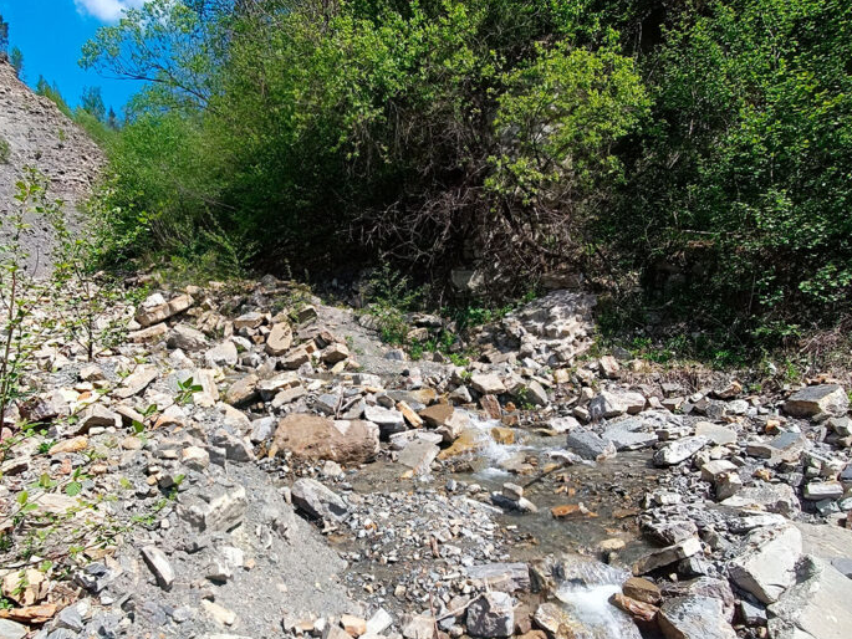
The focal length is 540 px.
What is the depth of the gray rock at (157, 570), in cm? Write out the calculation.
Opposite edges: (145, 546), (170, 588)
Real size ≈ 29.0 cm
Apparent size = √((170 - 145)² + (588 - 546)²) = 49 px
Distance = focal length · real size / apparent size = 540 · 29.0 / 49 = 319.6 cm
